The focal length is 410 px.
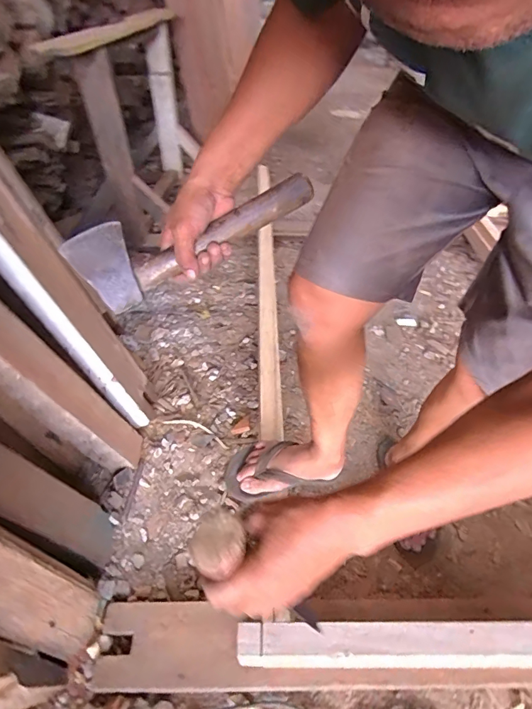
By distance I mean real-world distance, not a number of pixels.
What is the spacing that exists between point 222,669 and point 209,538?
0.478 metres

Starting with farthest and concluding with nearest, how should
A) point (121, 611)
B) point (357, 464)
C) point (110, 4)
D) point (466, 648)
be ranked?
point (110, 4), point (357, 464), point (121, 611), point (466, 648)

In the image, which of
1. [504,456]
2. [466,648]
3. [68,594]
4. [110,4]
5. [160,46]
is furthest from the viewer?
[110,4]

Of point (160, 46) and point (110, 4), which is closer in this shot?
point (160, 46)

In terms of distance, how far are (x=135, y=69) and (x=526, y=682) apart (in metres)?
2.844

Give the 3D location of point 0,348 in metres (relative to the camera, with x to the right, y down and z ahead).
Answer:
(-0.457, -0.010, 0.705)

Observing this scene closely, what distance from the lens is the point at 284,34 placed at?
1.478 feet

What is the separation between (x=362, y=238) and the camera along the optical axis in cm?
52.2

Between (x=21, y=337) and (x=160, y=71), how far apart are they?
1.671 metres

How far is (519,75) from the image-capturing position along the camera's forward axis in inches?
8.52

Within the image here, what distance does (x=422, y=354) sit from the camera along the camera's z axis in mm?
1317

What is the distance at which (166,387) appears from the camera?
1175 millimetres

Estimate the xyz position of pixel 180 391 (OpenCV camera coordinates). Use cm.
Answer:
(-24.4, 10.5, 116.6)

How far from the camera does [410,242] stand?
53.0cm

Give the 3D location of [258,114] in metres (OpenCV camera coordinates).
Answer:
(-0.009, -0.284, 0.483)

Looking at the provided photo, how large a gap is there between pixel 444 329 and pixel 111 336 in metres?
1.060

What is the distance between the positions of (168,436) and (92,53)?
1.214m

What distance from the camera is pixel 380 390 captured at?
1197mm

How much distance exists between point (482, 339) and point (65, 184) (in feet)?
5.083

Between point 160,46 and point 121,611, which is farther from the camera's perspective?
point 160,46

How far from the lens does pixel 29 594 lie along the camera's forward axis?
0.619m

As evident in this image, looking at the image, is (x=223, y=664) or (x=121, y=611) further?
(x=121, y=611)

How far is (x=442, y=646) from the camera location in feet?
2.055
